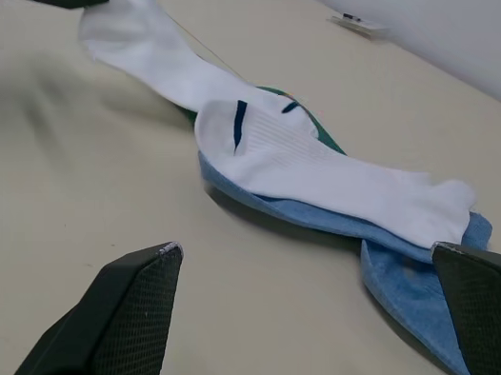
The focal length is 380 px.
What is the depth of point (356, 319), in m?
0.210
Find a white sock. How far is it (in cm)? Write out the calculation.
Pixel: (276, 162)
Edges: (195, 128), (466, 227)
Span in the image = √((466 - 195)² + (227 - 128)²) = 289 px
True span ≈ 21.1 cm
Depth = focal length · true span / span in the image = 380 · 21.1 / 289 = 27.7 cm
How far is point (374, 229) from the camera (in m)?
0.250
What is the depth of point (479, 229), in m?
0.284
